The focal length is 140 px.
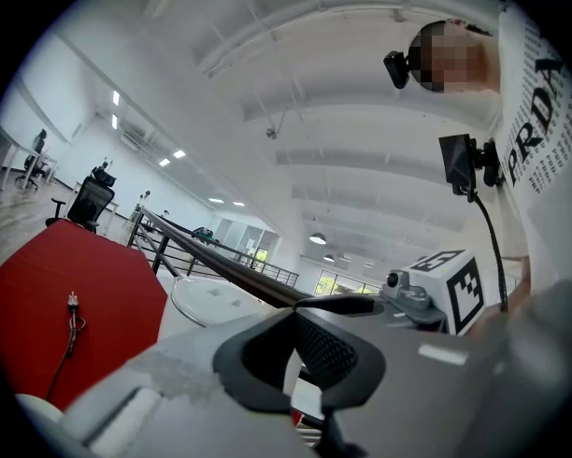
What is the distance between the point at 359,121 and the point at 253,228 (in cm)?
457.1

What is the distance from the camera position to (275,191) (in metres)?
3.981

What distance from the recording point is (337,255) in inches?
223.56

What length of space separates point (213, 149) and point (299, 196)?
2.881 m

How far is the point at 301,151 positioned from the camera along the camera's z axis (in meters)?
3.002

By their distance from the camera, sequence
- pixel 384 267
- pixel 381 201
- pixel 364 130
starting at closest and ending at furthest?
pixel 364 130, pixel 381 201, pixel 384 267

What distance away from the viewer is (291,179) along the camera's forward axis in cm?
415.7

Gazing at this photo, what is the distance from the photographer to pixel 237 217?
17.595 feet

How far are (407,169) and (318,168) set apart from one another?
1.935m

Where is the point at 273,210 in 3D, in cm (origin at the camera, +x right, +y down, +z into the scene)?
(-37.2, -53.9, 413.8)

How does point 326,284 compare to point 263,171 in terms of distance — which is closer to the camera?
point 263,171

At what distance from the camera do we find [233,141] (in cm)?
248.0

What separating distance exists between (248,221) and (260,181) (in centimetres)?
214.6

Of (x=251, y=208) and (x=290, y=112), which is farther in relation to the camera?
(x=251, y=208)

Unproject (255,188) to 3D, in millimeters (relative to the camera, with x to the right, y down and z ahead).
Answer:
(-739, -994, 3354)

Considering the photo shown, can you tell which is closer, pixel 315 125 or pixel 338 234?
pixel 315 125

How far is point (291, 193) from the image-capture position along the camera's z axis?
4.668 m

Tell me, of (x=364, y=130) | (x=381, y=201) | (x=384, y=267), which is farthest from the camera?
(x=384, y=267)

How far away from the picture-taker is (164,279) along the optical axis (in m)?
1.750

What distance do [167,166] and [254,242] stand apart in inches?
176.51

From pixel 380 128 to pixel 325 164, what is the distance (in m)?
1.324

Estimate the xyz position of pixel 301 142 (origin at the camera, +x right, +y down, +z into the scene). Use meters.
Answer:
(0.318, -1.842, 2.748)

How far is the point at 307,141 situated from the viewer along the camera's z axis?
8.759ft
